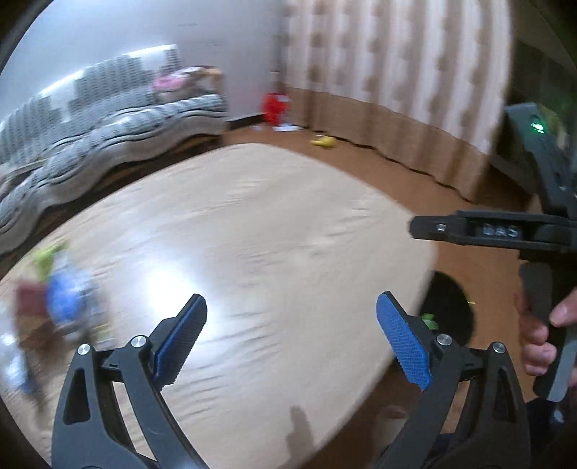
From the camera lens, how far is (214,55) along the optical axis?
4.528 feet

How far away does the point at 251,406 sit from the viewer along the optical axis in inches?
5.53

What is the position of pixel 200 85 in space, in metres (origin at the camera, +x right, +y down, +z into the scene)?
(-0.534, -0.893, 1.044)

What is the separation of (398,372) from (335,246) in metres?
0.54

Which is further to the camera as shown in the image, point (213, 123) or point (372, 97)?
point (372, 97)

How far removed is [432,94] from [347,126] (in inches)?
33.32

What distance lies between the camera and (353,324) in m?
0.20

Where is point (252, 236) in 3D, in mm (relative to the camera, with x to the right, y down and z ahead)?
(-48, 4, 287)

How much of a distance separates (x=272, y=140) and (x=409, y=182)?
3.833 feet

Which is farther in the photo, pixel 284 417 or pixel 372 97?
pixel 372 97

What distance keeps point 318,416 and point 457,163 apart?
1.84 meters

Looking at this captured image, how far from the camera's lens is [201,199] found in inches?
13.59

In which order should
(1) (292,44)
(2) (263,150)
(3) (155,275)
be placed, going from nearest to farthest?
(3) (155,275) → (2) (263,150) → (1) (292,44)

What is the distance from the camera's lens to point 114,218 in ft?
0.99

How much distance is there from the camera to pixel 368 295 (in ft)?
0.75

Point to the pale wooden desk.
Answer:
[252,235]

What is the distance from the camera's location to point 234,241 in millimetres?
279

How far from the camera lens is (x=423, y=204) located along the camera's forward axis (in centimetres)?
120.3
